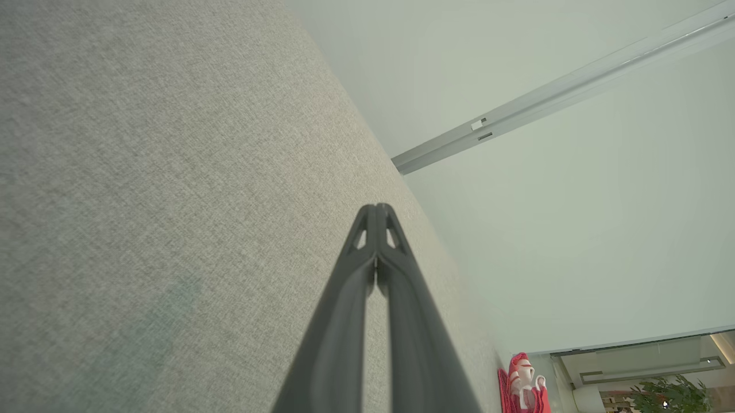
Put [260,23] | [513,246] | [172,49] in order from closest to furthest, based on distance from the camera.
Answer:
[172,49] < [260,23] < [513,246]

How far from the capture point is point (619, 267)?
775 millimetres

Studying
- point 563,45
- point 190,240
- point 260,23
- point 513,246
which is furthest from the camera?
point 513,246

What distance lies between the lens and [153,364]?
0.113 m

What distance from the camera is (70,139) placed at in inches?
4.39

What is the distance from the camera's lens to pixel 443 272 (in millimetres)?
419

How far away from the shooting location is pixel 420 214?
0.431 meters

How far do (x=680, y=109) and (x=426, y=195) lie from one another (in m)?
0.552

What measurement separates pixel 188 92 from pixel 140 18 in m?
0.049

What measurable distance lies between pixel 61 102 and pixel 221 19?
0.137m

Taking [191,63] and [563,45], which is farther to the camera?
[563,45]

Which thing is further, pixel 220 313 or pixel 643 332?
pixel 643 332

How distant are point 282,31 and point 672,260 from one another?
1083 millimetres

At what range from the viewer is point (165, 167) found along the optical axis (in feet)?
0.460

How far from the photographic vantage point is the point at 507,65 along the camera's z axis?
55.1 cm

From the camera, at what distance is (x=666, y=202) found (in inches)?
25.30

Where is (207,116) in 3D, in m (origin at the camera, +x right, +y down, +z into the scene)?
(-0.098, -0.050, 0.169)

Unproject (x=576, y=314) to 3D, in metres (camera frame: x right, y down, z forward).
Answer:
(0.700, 0.392, 0.919)

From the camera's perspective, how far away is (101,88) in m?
0.126

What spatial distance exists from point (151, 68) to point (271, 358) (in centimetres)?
17.5

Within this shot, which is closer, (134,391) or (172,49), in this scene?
(134,391)

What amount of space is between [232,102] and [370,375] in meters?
0.224

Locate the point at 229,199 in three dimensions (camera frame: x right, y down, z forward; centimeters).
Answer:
(-8.1, 0.1, 16.4)
